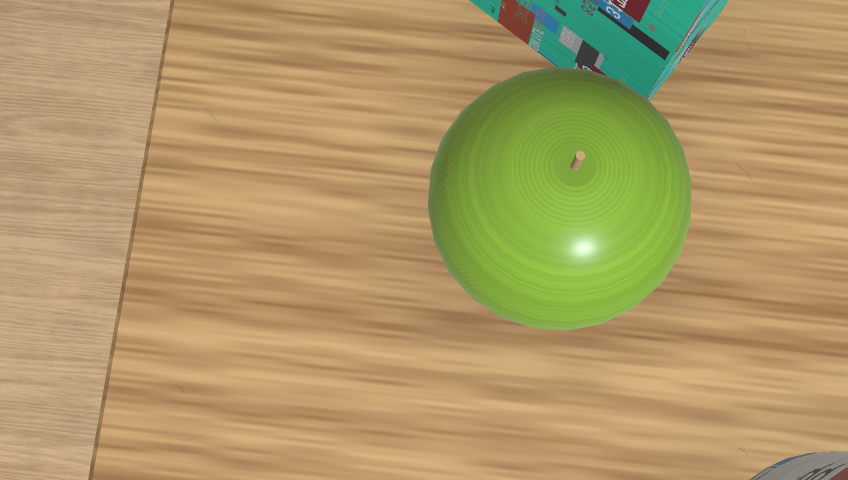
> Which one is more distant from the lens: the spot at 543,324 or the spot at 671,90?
the spot at 671,90
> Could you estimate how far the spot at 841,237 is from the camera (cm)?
35.8 cm
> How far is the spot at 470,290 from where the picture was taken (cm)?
31.2 cm
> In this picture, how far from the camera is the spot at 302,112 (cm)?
36.7 cm
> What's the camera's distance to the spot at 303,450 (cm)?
34.3 cm
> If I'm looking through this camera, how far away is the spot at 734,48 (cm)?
37.2 cm
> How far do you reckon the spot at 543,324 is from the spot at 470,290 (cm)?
2.4 cm
